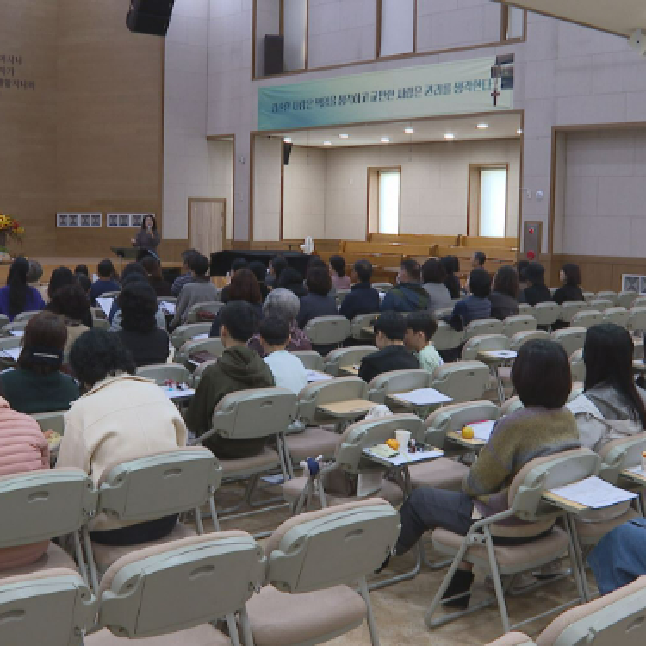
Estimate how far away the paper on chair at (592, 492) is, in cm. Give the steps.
Opposite edges: (549, 492), (636, 495)
True span ≈ 35.1 cm
Apparent span = sqrt((636 - 549)^2 + (495 - 492)^2) = 87 px
Focal length ≈ 960 px
Distance = focal length * true span / apparent span = 960 * 35.1 / 87 = 387.3 cm
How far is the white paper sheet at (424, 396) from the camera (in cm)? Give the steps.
Opposite edges: (392, 399), (445, 395)
True span ≈ 30.3 cm
Apparent span = sqrt((445 - 392)^2 + (399 - 395)^2) = 53 px
Distance = focal length * true span / apparent span = 960 * 30.3 / 53 = 548.8 cm
